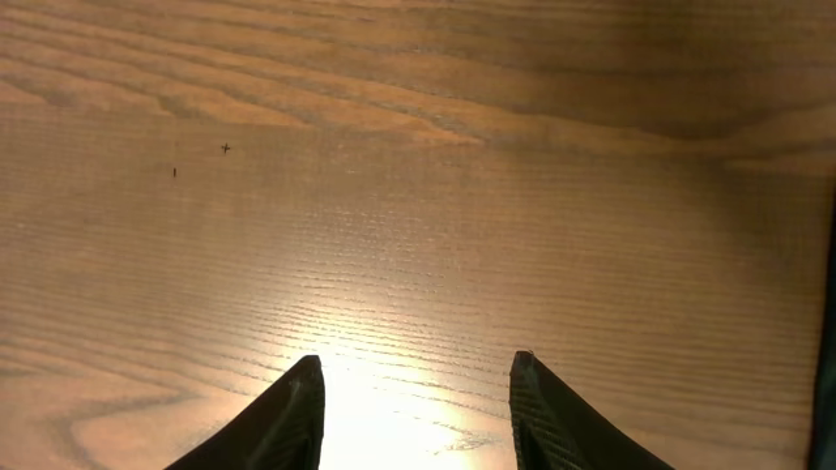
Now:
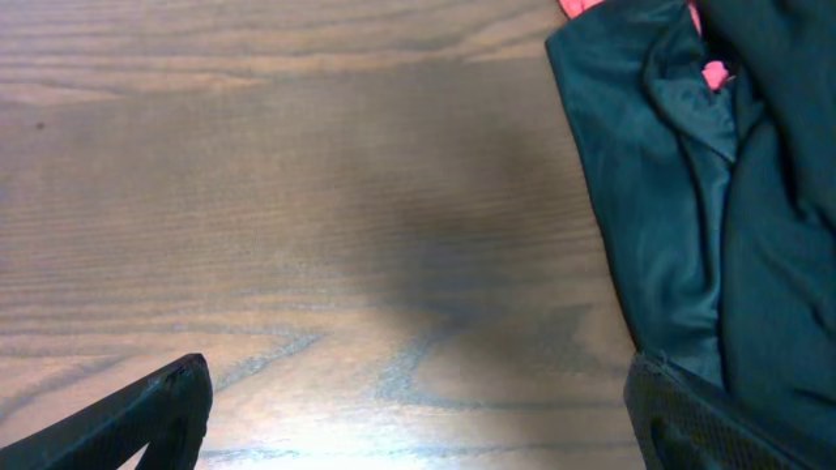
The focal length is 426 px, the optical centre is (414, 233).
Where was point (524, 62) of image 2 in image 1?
[802, 181]
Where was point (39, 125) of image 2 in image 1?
[226, 149]
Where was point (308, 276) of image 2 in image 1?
[494, 384]
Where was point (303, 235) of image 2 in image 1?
[495, 341]
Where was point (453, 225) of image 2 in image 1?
[653, 367]
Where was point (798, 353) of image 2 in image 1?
out of view
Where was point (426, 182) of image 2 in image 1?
[636, 312]
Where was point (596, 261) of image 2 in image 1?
[794, 442]
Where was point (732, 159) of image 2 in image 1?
out of view
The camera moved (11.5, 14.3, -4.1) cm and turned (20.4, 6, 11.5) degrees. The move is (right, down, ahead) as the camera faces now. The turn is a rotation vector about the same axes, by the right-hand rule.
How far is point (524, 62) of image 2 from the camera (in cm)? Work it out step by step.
In image 1: (802, 181)
Lens distortion: small
Without the rotation = (802, 181) rotated by (-20.4, -6, -11.5) degrees = (723, 265)
Shift in y = 265 - 62 = 203 px
Pixels from centre = 265 - 233 = 32 px
Depth = (focal length * move down - pixels from centre * move ahead) / shift = (426 * 14.3 - 32 * (-4.1)) / 203 = (6091.8 - (-131.2)) / 203 = 6223 / 203 = 30.7 cm
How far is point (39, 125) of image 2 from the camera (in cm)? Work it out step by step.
In image 1: (226, 149)
Lens distortion: small
Without the rotation = (226, 149) rotated by (-20.4, -6, -11.5) degrees = (169, 348)
Shift in y = 348 - 125 = 223 px
Pixels from centre = 348 - 233 = 115 px
Depth = (focal length * move down - pixels from centre * move ahead) / shift = (426 * 14.3 - 115 * (-4.1)) / 223 = (6091.8 - (-471.5)) / 223 = 6563.3 / 223 = 29.4 cm
